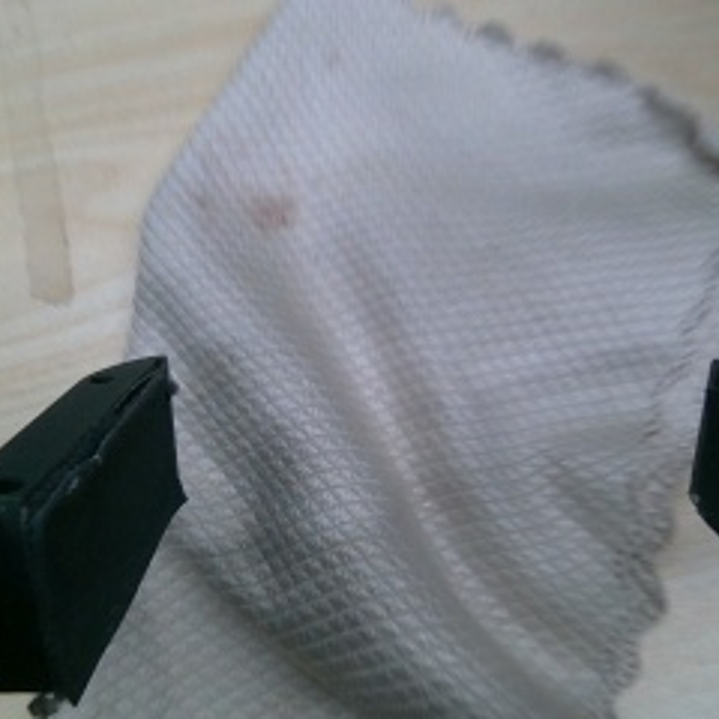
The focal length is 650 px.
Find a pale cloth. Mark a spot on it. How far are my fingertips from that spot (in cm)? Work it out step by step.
Where the fingertips would meet: at (435, 397), depth ~ 11.2 cm
Pale cloth: at (417, 372), depth ~ 13.4 cm
Ahead = object depth - fingertip depth = 13.4 - 11.2 = 2.2 cm
Right of the fingertips ~ -0.2 cm
Down from the fingertips ~ -0.4 cm
Straight-line distance = sqrt(ahead**2 + right**2 + down**2) = sqrt(2.2**2 + (-0.2)**2 + (-0.4)**2) = 2.2 cm
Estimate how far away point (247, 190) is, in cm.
14.6
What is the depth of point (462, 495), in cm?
12.6
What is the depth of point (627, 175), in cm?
14.4
